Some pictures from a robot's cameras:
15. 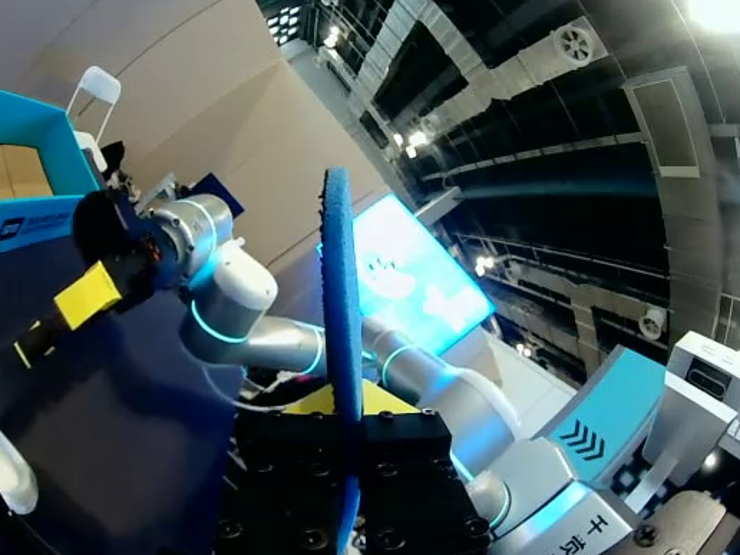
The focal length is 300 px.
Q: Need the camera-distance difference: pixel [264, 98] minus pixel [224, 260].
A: 1.67m
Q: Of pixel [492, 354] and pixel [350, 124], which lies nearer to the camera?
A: Pixel [492, 354]
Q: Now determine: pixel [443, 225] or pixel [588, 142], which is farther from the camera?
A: Pixel [443, 225]
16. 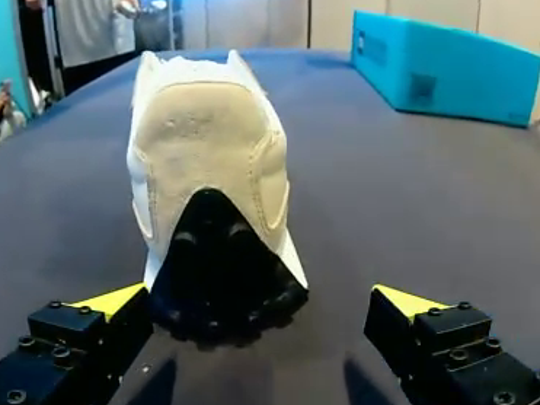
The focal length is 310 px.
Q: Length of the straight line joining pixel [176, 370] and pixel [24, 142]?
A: 0.43m
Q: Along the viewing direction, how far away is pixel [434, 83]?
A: 0.39m
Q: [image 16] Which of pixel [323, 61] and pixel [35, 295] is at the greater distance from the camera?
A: Pixel [323, 61]
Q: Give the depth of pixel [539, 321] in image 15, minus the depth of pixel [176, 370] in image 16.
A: 7.76m
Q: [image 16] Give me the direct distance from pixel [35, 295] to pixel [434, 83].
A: 0.53m
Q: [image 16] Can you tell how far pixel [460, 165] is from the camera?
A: 0.30m
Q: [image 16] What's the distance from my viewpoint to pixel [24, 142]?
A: 0.35m
